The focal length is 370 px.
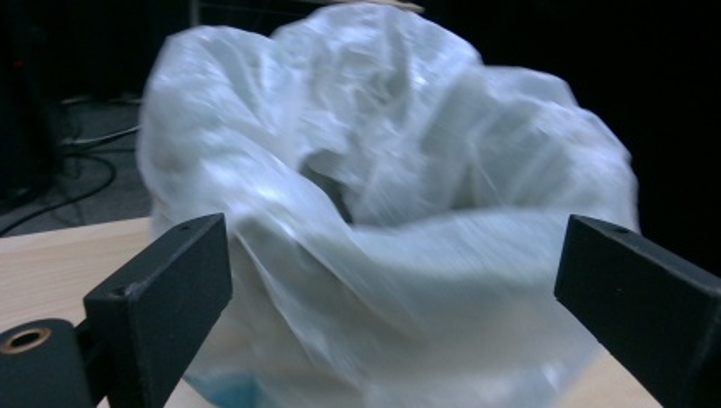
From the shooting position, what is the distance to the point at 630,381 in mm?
331

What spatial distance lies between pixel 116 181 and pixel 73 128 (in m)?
0.477

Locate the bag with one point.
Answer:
[383, 211]

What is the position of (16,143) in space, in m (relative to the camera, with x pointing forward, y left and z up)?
(1.149, 1.080, 0.190)

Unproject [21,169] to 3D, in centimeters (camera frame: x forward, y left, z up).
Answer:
(120.0, 111.2, 11.5)

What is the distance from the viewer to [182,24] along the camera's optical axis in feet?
6.022

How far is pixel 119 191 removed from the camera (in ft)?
4.710

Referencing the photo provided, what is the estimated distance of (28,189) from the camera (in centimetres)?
125.1

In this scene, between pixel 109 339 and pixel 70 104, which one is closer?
pixel 109 339

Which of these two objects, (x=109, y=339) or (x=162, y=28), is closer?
(x=109, y=339)

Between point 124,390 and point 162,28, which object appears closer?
point 124,390

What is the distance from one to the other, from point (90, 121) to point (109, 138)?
0.693ft

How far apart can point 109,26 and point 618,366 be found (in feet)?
7.389

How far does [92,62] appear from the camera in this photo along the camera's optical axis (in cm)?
178.6

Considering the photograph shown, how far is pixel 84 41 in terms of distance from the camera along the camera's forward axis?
1.724 meters

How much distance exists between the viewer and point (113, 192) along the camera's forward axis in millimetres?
1417

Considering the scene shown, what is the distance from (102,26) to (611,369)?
224.0cm

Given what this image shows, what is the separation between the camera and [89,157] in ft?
5.074
